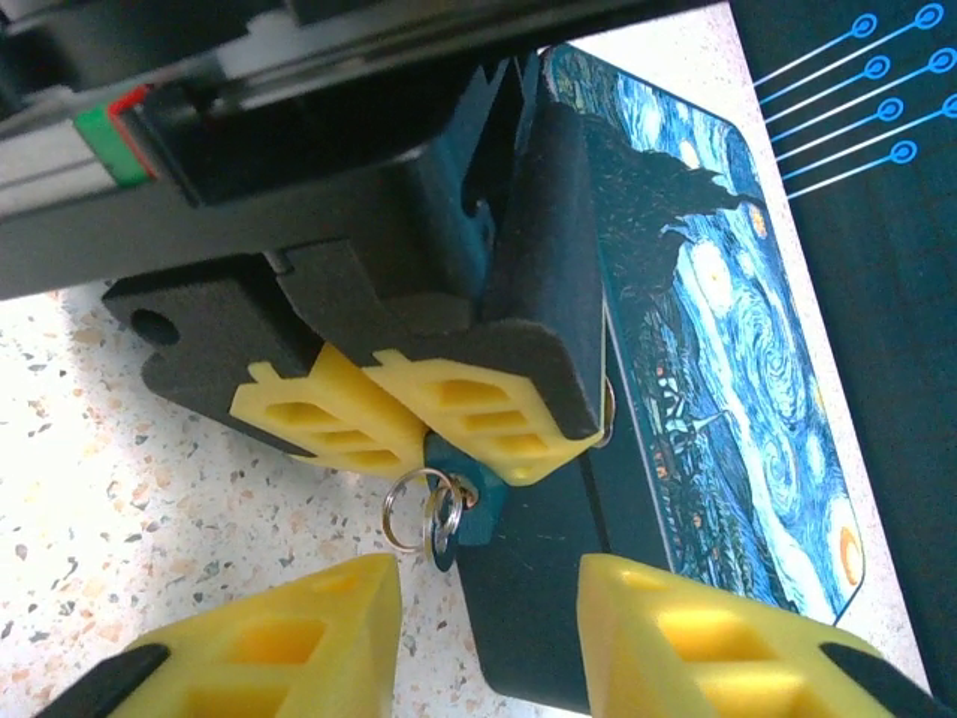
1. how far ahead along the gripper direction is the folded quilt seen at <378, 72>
I don't see a folded quilt.
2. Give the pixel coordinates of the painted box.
<718, 374>
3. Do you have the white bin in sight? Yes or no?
no
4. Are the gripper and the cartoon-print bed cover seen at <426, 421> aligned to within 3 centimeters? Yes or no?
I don't see a cartoon-print bed cover.
